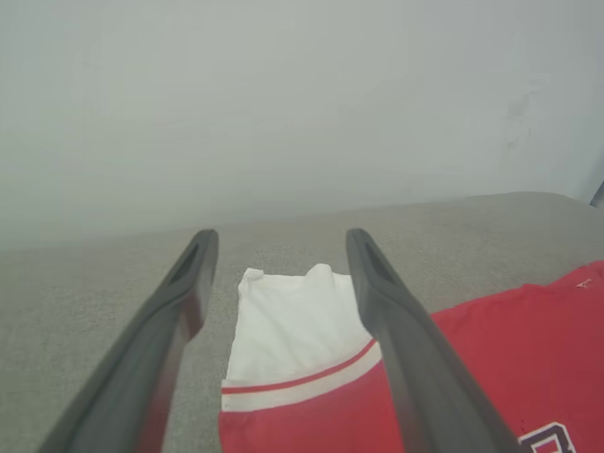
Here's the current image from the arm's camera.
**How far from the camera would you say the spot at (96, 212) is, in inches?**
Estimated at 20.9 in.

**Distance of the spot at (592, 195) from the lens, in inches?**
40.6 in from the camera.

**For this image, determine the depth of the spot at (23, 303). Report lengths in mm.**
It's roughly 279 mm from the lens.

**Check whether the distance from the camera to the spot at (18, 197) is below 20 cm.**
no

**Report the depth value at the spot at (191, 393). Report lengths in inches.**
That's 8.7 in.

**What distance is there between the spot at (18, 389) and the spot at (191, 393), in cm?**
They're about 11.7 cm apart.

